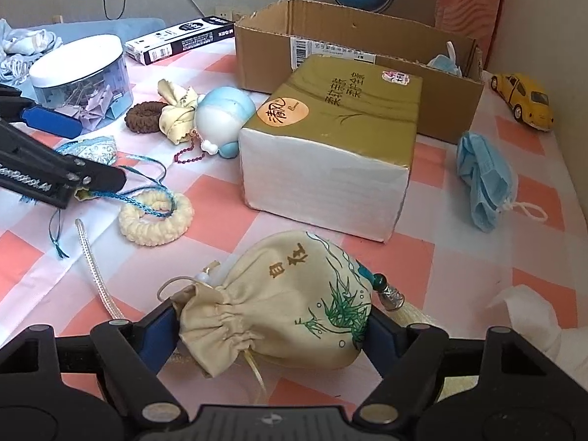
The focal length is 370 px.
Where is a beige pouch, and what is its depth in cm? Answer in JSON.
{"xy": [296, 297], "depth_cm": 12.6}
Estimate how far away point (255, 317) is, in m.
0.117
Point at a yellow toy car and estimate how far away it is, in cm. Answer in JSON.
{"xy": [529, 104], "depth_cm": 31.6}
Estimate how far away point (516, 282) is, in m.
0.189
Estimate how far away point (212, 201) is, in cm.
24.3
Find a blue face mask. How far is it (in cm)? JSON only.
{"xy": [482, 168], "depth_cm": 20.8}
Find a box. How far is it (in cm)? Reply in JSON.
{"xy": [326, 150], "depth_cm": 18.5}
